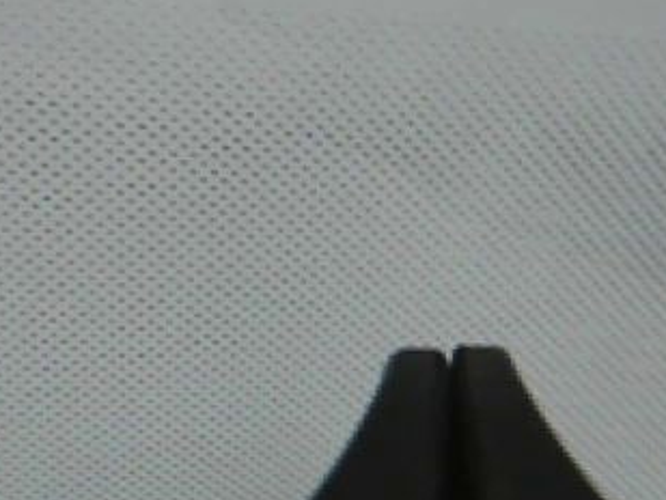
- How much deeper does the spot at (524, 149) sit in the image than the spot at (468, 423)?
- 21.7 cm
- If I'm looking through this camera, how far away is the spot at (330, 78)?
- 30.0 cm
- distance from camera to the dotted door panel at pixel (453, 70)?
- 30.1 cm
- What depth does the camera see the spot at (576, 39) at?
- 30.1 cm
